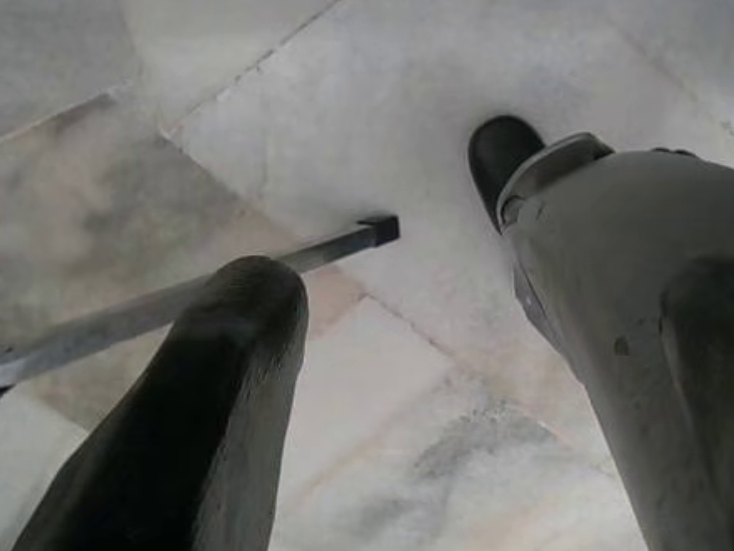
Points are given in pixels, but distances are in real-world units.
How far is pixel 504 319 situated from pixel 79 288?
386mm

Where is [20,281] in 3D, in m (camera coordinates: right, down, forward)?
(-0.310, 0.005, 0.627)

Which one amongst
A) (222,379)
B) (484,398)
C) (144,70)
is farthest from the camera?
(484,398)

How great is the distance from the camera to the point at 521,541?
0.68 m

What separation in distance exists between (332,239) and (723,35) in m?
0.36

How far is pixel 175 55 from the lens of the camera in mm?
550

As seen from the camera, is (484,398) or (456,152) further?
(484,398)

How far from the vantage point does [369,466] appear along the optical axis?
666 millimetres

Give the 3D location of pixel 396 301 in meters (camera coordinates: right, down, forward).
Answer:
(0.028, 0.023, 0.606)

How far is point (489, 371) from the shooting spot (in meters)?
0.62

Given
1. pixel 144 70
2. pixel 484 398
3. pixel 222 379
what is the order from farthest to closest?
pixel 484 398
pixel 144 70
pixel 222 379

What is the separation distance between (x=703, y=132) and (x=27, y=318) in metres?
0.62

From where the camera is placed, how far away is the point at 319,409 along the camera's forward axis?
0.65 meters

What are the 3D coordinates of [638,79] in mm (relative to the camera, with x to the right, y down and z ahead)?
(225, -163, 529)

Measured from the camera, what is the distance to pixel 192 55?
0.55 meters

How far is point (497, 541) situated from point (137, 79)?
55.7 cm

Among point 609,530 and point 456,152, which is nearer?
point 456,152

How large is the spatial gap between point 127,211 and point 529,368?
0.39 m

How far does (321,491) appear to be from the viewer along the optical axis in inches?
26.79

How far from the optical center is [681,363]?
3.56 inches

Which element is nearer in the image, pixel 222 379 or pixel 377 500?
pixel 222 379

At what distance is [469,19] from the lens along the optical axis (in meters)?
0.53

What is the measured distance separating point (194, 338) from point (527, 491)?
2.121 feet
